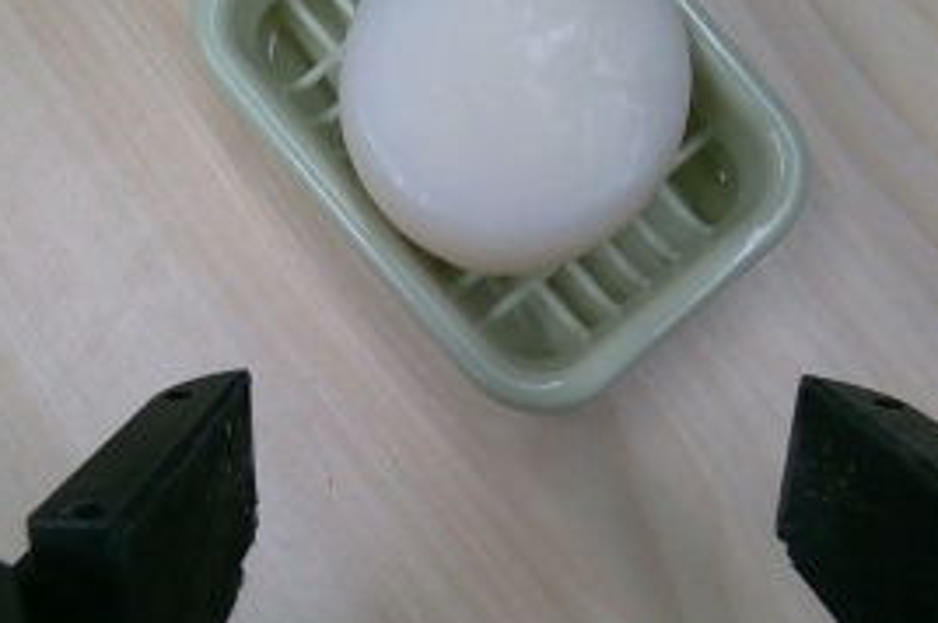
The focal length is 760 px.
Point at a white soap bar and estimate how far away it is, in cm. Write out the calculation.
Position in the image: (512, 57)
Opposite edges: (341, 106), (687, 106)
Size in pixels = 687 - 341 = 346 px
Real size ~ 6.2 cm
Depth = focal length * real size / size in pixels = 760 * 6.2 / 346 = 13.6 cm
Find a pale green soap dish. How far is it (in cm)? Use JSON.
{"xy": [544, 334], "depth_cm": 17.4}
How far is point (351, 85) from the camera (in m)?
0.14
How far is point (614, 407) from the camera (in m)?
0.19
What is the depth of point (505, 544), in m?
0.19
